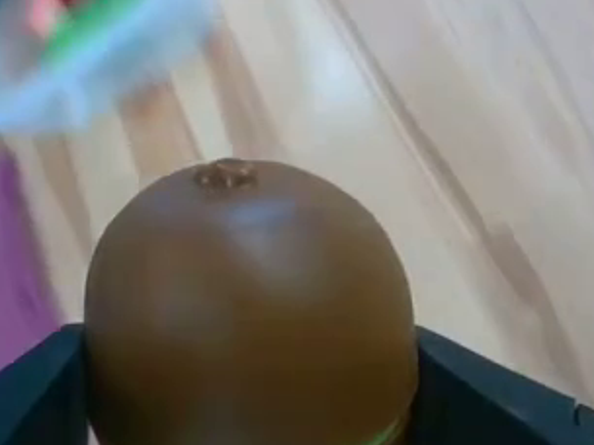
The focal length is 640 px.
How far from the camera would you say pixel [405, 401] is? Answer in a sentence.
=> Its depth is about 0.090 m.
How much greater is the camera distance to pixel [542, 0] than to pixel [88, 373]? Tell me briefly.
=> Roughly 0.181 m.
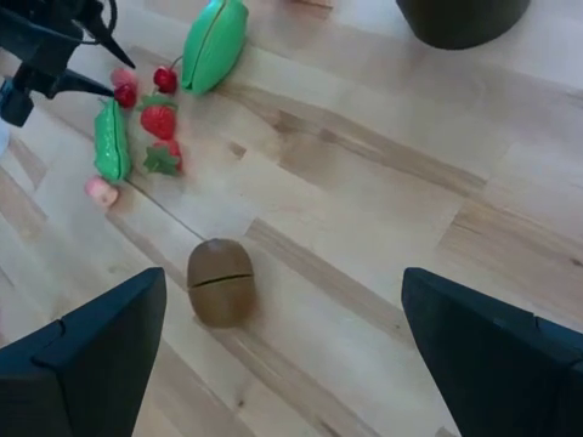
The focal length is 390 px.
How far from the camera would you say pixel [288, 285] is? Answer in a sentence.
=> Its depth is about 0.296 m.
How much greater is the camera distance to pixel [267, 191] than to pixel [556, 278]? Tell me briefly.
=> Roughly 0.088 m.
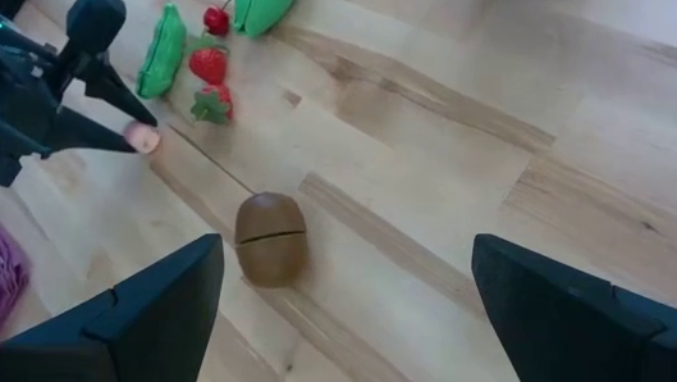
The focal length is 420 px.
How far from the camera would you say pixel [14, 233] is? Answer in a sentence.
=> Its depth is about 0.453 m.
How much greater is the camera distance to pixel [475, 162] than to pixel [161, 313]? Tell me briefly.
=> Roughly 0.200 m.
